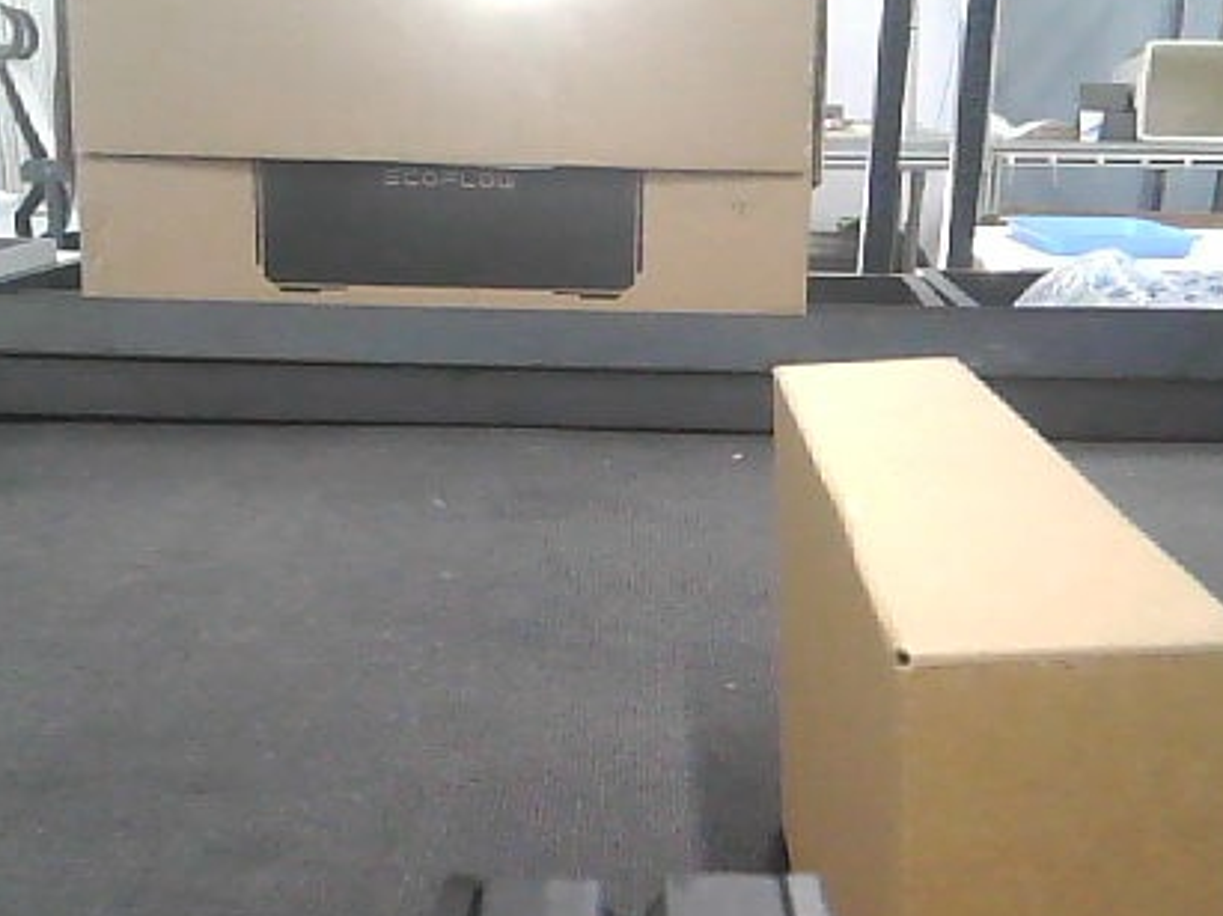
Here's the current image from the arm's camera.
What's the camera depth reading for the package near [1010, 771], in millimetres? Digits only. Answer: 217
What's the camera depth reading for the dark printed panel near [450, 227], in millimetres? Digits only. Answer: 938
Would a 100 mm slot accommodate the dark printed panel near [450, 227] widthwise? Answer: yes
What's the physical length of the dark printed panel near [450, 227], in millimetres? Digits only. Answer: 240
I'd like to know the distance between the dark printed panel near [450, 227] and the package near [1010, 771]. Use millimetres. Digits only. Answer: 777
